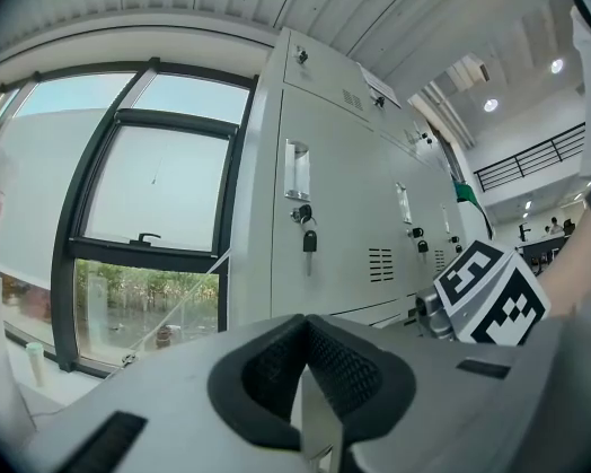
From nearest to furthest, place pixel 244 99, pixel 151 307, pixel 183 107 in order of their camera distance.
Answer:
1. pixel 151 307
2. pixel 183 107
3. pixel 244 99

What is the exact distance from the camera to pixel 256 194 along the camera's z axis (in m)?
0.217

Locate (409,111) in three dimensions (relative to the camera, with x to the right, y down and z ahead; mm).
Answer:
(551, -604, 602)

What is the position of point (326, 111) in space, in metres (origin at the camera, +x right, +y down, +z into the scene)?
(0.067, -0.277, 0.318)

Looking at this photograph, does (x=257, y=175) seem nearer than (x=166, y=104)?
Yes

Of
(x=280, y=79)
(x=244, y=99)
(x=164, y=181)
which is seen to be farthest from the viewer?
(x=244, y=99)

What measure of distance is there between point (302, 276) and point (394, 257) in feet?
0.677

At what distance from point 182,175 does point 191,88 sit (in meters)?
0.798

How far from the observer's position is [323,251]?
9.55 inches

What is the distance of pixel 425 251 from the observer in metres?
0.314

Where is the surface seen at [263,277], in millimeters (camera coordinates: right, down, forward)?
(-39, 49, 200)

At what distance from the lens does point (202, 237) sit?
80.8 centimetres

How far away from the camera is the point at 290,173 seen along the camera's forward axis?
243 millimetres

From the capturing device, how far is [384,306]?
0.274 meters

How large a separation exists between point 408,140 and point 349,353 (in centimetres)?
68.7

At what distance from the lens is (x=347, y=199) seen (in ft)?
0.935

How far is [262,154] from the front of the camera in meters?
0.232

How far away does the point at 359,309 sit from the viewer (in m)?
0.250

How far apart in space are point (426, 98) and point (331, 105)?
5.043 meters

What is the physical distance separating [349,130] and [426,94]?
502.3cm

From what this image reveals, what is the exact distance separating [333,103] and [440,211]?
1.625ft

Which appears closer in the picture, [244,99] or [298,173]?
[298,173]

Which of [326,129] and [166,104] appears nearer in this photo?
[326,129]
